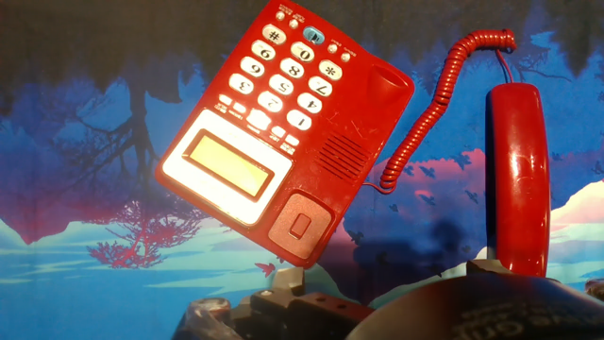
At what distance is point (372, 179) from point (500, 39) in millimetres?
180

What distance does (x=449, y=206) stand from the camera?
42.7cm

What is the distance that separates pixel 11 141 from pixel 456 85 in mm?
447

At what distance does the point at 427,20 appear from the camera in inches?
16.60

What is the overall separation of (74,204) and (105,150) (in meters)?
0.062

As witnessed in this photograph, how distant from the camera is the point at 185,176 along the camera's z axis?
36.4 centimetres

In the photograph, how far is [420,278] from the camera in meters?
0.427

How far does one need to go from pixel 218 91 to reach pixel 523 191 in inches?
11.34

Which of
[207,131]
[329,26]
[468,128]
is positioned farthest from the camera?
[468,128]

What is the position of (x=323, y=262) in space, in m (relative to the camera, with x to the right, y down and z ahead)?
(0.015, 0.090, 0.428)

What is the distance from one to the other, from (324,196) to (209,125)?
0.119 metres

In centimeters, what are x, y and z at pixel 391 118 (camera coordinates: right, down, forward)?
(7.7, -5.1, 39.8)

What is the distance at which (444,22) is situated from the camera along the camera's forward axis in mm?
422

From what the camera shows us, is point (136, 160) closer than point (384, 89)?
No

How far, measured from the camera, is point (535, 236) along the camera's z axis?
15.42 inches

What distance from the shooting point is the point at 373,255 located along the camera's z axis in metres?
0.427

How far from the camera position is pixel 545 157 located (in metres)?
0.388

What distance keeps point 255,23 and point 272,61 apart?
0.041m

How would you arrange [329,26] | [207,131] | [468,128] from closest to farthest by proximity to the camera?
[207,131] < [329,26] < [468,128]

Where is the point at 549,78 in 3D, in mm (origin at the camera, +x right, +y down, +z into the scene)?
(238, -92, 423)

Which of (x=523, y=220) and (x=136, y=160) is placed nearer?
(x=523, y=220)

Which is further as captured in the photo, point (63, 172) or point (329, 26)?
point (63, 172)

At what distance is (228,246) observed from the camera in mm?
428
